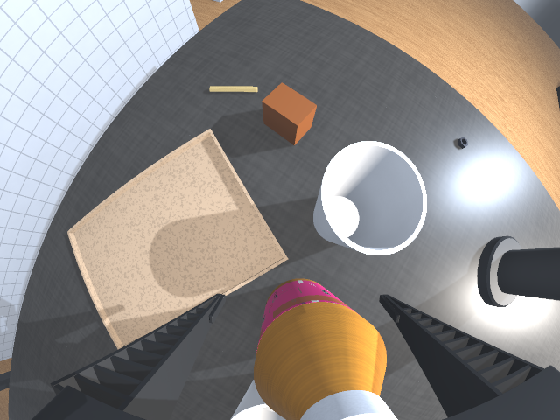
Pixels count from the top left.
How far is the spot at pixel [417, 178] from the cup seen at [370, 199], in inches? The spot at pixel [417, 178] and the cup seen at [370, 199] sit about 2.6 inches from each other.
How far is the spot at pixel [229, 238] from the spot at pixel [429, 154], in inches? The spot at pixel [229, 238] and the spot at pixel [429, 154] sit about 9.4 inches from each other.
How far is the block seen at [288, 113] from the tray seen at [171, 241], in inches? The block seen at [288, 113] and the tray seen at [171, 241] sit about 6.3 inches from each other.
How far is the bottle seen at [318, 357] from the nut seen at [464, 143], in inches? The bottle seen at [318, 357] and the nut seen at [464, 143] sit about 12.3 inches from each other.
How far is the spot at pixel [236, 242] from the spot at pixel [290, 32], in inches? The spot at pixel [236, 242] and the spot at pixel [290, 32] sit about 10.8 inches from each other.
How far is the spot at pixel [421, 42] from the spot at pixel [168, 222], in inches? The spot at pixel [421, 42] and the spot at pixel [168, 222] sit about 62.1 inches from each other.
